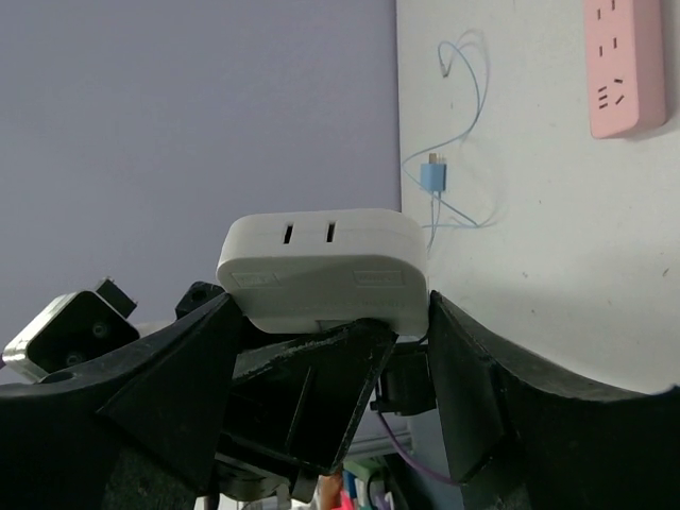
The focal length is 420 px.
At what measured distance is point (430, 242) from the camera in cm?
70.9

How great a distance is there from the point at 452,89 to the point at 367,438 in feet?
2.14

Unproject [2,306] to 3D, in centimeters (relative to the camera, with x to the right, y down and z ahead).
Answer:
(-58.6, 9.1, 70.0)

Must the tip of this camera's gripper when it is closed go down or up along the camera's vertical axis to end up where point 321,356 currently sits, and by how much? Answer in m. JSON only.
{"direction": "down", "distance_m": 0.020}

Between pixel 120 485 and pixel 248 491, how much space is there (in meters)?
0.21

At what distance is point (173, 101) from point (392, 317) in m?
0.74

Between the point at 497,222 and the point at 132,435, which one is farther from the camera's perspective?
the point at 497,222

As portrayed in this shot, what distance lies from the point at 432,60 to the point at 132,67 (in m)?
0.51

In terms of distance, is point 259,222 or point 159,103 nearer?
point 259,222

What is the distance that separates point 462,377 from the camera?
9.8 centimetres

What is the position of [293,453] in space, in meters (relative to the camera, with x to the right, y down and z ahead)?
(-0.023, 0.085, 0.176)

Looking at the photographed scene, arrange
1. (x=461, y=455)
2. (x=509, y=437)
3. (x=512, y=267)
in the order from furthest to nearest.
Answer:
(x=512, y=267) > (x=461, y=455) > (x=509, y=437)

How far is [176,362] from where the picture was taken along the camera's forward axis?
0.305 ft

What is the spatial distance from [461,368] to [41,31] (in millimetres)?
883

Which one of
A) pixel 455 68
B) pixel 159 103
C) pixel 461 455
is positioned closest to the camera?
pixel 461 455

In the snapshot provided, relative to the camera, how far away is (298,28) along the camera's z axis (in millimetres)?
775

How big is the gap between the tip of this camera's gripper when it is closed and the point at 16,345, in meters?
0.15

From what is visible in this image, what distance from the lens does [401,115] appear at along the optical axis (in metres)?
0.81

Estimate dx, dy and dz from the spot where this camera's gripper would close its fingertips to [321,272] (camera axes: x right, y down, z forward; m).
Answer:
(-0.003, -0.013, -0.026)

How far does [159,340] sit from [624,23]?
36.1cm

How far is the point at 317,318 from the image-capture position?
0.14 metres

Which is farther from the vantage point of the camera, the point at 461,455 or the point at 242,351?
the point at 242,351

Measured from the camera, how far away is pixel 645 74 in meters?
0.29

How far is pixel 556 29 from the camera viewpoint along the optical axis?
395 millimetres

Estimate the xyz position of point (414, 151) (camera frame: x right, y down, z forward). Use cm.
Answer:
(12.1, -18.4, 75.8)

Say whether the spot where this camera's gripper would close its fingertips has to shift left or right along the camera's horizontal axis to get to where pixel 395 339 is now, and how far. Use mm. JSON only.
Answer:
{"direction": "right", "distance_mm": 22}

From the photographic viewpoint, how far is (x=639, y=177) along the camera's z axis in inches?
12.61
